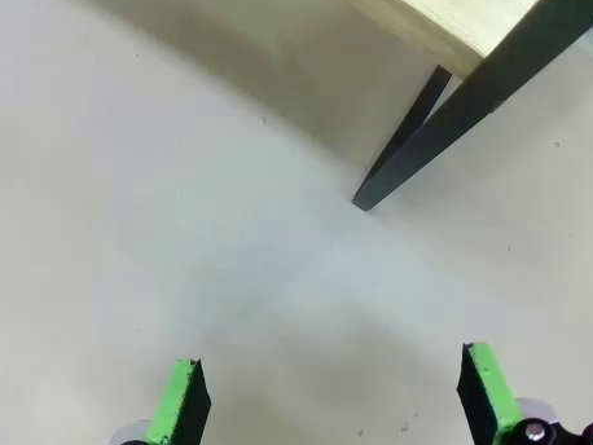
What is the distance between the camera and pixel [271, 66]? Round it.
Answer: 12 inches.
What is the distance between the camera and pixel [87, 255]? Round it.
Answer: 11 inches.
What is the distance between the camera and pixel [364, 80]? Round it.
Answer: 12 inches.
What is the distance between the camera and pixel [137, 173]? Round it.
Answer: 11 inches.
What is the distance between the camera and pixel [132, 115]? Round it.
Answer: 11 inches.
